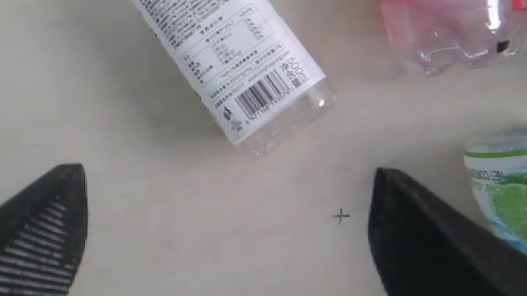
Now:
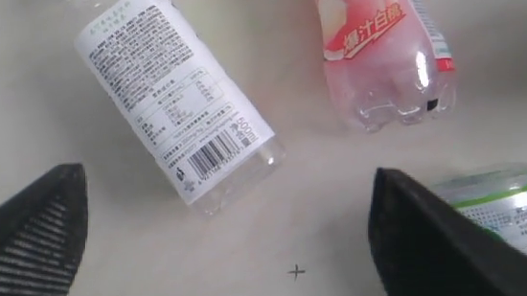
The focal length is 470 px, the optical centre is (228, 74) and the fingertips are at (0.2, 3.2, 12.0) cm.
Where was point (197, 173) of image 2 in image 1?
[245, 113]
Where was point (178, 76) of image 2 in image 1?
[227, 12]
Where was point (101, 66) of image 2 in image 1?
[146, 2]
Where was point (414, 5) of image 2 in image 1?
out of view
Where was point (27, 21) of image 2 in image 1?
out of view
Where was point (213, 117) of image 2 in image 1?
[262, 56]
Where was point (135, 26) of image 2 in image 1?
out of view
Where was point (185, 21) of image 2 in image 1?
out of view
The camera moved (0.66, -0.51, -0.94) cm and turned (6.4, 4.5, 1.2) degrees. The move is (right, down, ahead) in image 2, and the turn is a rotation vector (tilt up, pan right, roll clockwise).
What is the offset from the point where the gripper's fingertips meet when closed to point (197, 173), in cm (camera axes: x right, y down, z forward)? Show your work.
In image 1: (245, 113)
Lens distortion: small
Without the rotation = (245, 113) rotated by (-6.4, -4.5, -1.2) degrees = (209, 167)
Disparity in x = 209 - 197 = 12 px
Pixels from centre = 209 - 228 = -19 px
Depth = (focal length × move right - pixels from centre × move ahead) / disparity = (470 × 0.66 - (-19) × (-0.94)) / 12 = (310.2 - 17.86) / 12 = 292.34 / 12 = 24.4 cm
Right of the camera = (x - centre x) × depth / focal length = (197 - 228) × 24.4 / 470 = -1.6 cm
Down from the camera = (y - centre y) × depth / focal length = (173 - 74) × 24.4 / 470 = 5.1 cm
Offset = (right, down, depth) - fingertips = (-1.6, 5.1, 24.4) - (0.2, 3.2, 12.0) = (-1.8, 1.9, 12.4) cm
Between the fingers? no
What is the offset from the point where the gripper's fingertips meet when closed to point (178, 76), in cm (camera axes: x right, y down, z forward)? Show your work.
In image 1: (227, 12)
Lens distortion: small
Without the rotation = (227, 12) rotated by (-6.4, -4.5, -1.2) degrees = (189, 65)
Disparity in x = 189 - 178 = 11 px
Pixels from centre = 189 - 228 = -39 px
Depth = (focal length × move right - pixels from centre × move ahead) / disparity = (470 × 0.66 - (-39) × (-0.94)) / 11 = (310.2 - 36.66) / 11 = 273.54 / 11 = 24.9 cm
Right of the camera = (x - centre x) × depth / focal length = (178 - 228) × 24.9 / 470 = -2.6 cm
Down from the camera = (y - centre y) × depth / focal length = (76 - 74) × 24.9 / 470 = 0.1 cm
Offset = (right, down, depth) - fingertips = (-2.6, 0.1, 24.9) - (0.2, 3.2, 12.0) = (-2.8, -3.1, 12.9) cm
Between the fingers? no
